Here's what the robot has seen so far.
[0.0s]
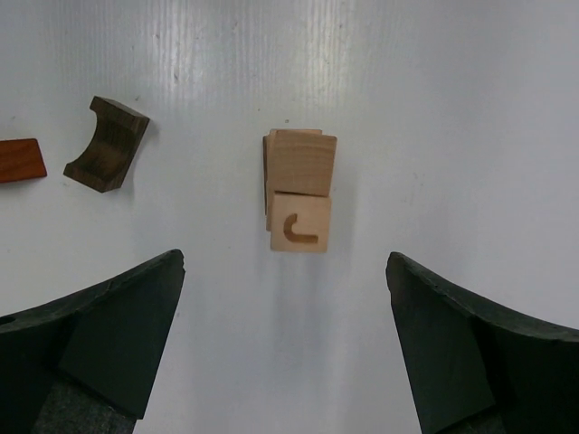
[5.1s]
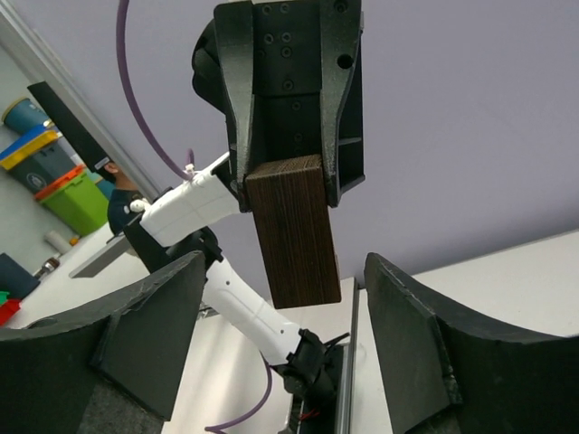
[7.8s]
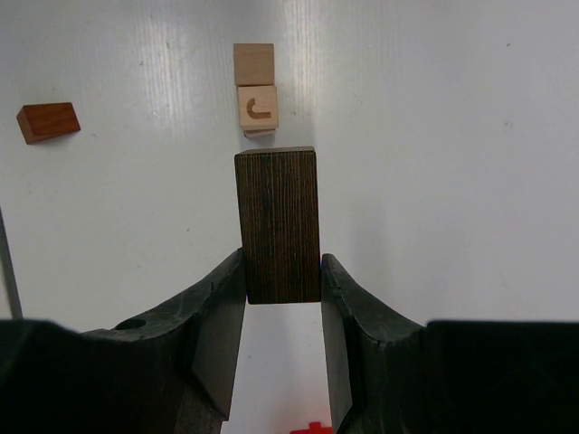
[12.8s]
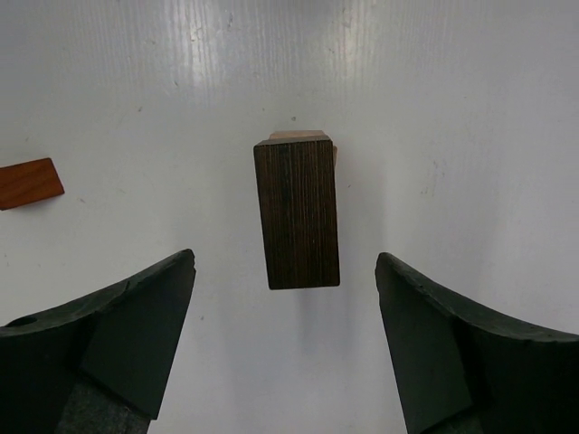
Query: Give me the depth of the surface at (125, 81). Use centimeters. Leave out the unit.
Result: 25.3
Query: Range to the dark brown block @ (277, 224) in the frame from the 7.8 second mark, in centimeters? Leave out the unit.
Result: 13.4
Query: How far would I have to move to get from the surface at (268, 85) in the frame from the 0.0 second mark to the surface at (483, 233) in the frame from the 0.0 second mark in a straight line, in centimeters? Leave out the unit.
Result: 21.3
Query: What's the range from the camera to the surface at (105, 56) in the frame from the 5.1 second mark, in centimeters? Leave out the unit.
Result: 67.8
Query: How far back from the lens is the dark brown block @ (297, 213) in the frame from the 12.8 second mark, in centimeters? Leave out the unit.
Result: 13.9
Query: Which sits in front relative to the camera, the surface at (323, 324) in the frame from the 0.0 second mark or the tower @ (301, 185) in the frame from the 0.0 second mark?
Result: tower @ (301, 185) in the frame from the 0.0 second mark
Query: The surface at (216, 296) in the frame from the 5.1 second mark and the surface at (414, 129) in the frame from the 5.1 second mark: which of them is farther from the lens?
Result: surface at (414, 129) in the frame from the 5.1 second mark
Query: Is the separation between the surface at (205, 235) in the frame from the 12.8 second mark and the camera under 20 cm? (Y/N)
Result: N
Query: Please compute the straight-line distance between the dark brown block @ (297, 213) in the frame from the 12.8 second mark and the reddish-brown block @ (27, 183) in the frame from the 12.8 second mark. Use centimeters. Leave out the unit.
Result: 23.6
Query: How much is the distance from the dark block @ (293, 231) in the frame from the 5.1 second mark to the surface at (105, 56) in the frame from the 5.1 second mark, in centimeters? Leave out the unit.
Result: 71.9
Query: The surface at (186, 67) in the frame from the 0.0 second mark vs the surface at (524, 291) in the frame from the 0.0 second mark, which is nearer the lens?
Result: surface at (186, 67) in the frame from the 0.0 second mark
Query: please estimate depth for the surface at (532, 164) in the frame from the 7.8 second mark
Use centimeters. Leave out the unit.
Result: 39.2
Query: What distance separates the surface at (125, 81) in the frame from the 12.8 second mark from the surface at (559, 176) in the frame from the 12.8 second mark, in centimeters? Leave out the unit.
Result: 32.7
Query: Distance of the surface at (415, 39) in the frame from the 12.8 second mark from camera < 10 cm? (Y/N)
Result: N
